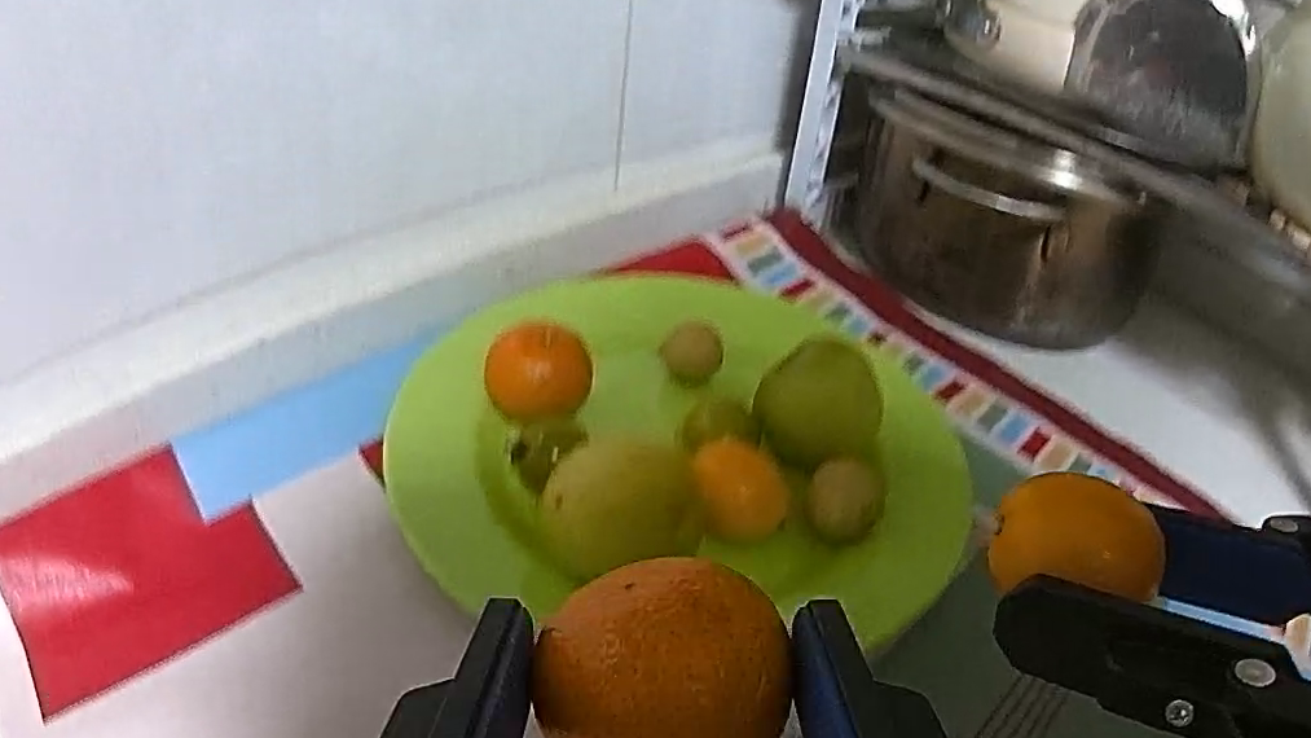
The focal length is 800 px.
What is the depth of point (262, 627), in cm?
22.9
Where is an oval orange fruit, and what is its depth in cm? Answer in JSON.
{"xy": [667, 662], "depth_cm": 10.4}
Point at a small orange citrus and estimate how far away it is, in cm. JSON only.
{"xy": [738, 480], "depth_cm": 26.2}
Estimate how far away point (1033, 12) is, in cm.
33.5
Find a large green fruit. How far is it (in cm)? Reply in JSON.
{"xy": [817, 405], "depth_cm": 28.6}
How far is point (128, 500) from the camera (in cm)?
24.2
